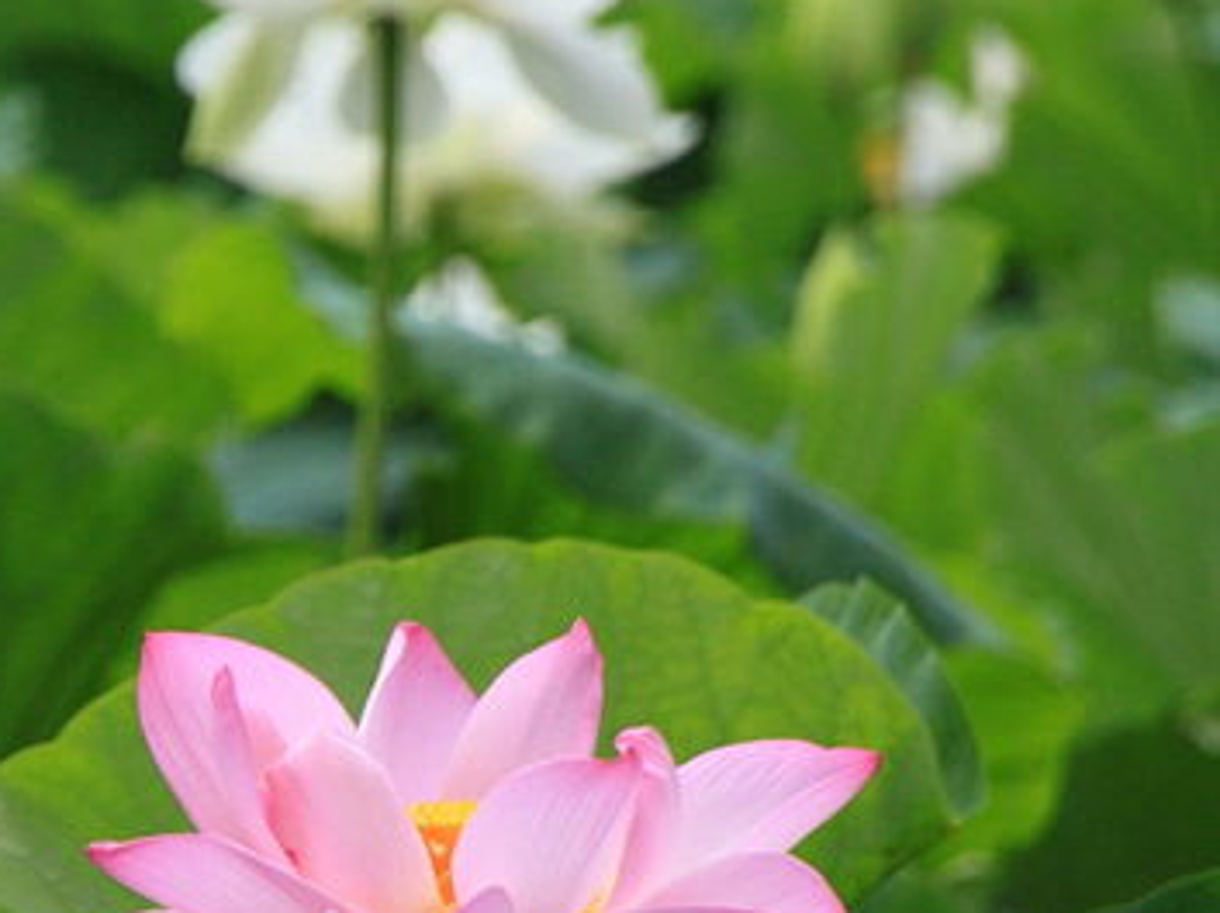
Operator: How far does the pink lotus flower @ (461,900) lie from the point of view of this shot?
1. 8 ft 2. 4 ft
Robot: 2.
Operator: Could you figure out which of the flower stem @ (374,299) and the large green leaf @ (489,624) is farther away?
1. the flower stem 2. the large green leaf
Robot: 1.
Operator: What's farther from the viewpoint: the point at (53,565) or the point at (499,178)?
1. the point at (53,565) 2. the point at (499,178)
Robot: 2.
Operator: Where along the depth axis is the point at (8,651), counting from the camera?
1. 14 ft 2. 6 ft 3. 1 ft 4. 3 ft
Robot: 2.
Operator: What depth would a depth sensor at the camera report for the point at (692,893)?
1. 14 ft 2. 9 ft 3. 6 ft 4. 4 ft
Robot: 4.
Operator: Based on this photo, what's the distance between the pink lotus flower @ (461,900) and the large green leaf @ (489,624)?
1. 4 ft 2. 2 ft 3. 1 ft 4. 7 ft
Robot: 3.
